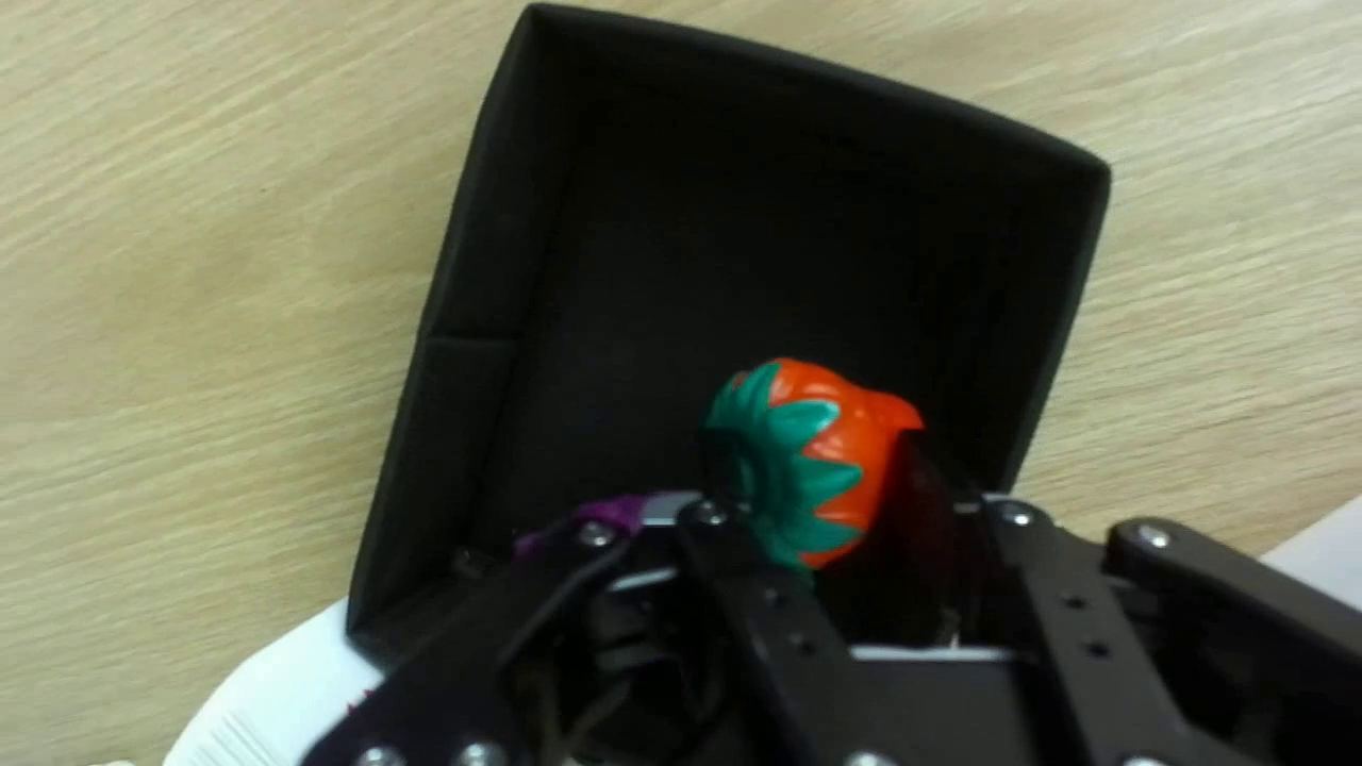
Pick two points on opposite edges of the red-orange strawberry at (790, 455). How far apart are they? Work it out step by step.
Actual size ≈ 4.2 cm
Edge pixels: (707, 414), (881, 501)
Apparent size = √((881 − 707)² + (501 − 414)²) = 195 px
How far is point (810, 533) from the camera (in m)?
0.154
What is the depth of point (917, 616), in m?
0.181
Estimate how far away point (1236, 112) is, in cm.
21.1
